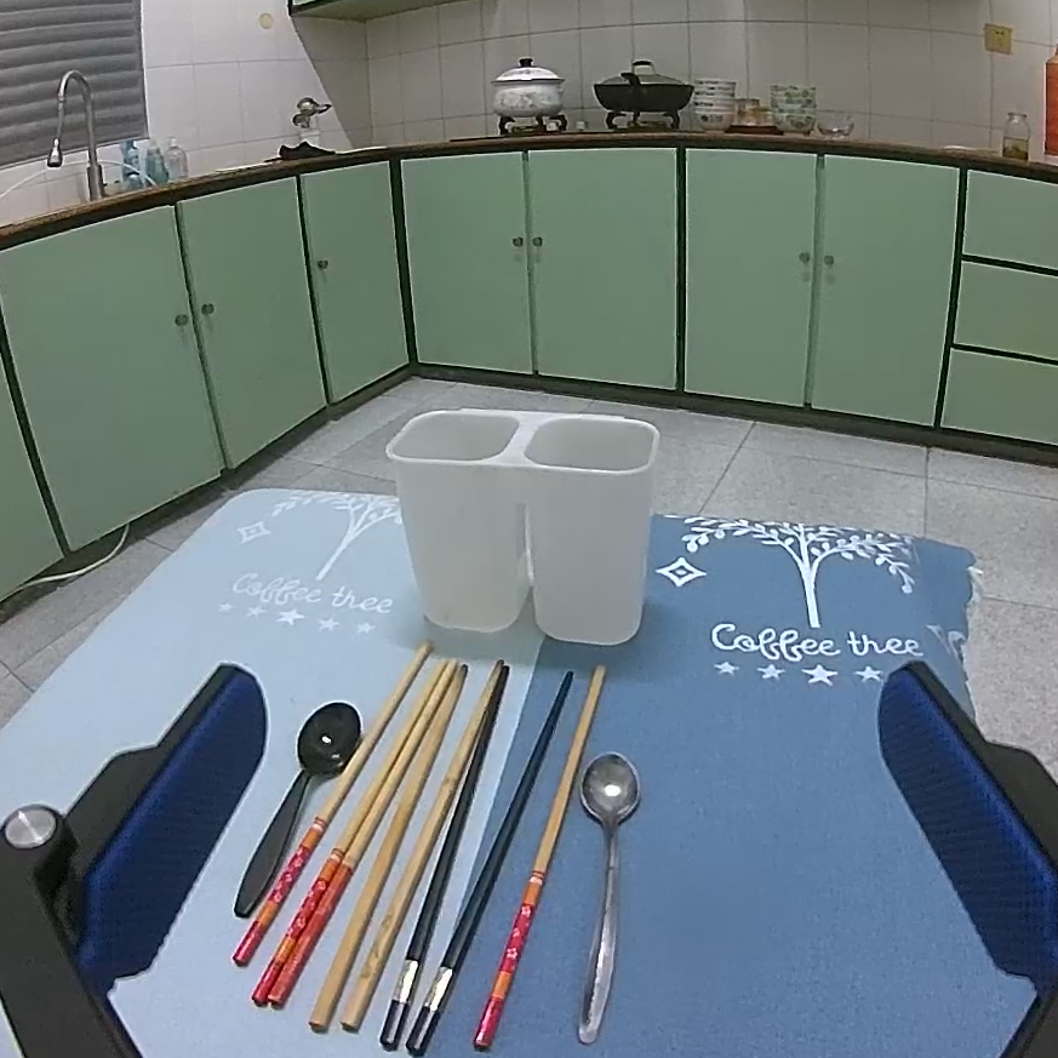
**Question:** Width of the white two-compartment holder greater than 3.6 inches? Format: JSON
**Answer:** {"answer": true}

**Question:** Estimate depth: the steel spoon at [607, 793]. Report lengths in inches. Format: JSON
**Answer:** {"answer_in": 13.4}

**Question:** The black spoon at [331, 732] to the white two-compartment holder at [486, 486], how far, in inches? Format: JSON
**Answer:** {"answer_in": 6.4}

